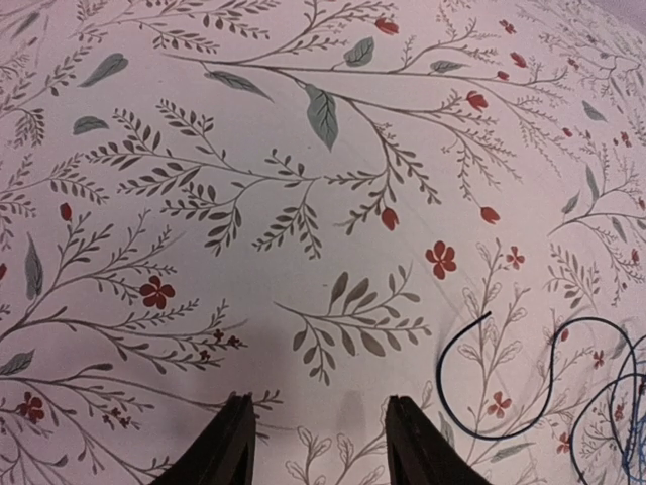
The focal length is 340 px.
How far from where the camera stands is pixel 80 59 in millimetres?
156

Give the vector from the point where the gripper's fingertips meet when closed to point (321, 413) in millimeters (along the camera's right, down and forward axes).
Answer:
(0, 21, 36)

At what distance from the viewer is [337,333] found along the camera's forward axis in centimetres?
13.9

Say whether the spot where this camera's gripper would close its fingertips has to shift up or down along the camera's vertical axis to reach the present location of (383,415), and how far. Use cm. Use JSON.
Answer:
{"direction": "down", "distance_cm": 2.4}

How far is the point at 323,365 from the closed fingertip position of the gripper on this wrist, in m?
0.041

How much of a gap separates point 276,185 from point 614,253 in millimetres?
222

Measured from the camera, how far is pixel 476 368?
143 millimetres

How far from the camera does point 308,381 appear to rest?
0.132 m

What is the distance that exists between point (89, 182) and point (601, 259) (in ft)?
0.973

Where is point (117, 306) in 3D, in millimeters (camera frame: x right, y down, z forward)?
(-87, 29, 129)

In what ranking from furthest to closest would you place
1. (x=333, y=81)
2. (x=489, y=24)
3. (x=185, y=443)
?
(x=489, y=24) → (x=333, y=81) → (x=185, y=443)

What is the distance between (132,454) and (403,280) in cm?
14.3

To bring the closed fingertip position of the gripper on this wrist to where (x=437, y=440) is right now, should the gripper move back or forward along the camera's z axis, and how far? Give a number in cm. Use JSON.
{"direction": "back", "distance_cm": 2.7}

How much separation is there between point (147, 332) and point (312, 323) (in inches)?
2.74

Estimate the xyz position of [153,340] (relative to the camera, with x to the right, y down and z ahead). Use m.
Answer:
(-0.069, 0.042, 0.128)

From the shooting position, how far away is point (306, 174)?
155 mm

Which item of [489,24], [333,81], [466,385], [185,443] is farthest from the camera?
[489,24]

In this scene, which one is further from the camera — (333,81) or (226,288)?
(333,81)

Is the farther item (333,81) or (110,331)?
(333,81)

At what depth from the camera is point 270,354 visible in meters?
0.133

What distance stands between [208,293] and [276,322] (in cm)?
3.0

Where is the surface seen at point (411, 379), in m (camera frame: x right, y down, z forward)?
(0.040, 0.061, 0.138)

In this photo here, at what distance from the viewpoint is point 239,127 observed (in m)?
0.157

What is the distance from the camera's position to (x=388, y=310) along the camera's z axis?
0.144 m

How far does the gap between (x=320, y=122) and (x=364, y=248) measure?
0.065 metres

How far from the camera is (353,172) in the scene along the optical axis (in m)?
0.159

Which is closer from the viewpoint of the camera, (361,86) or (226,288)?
(226,288)
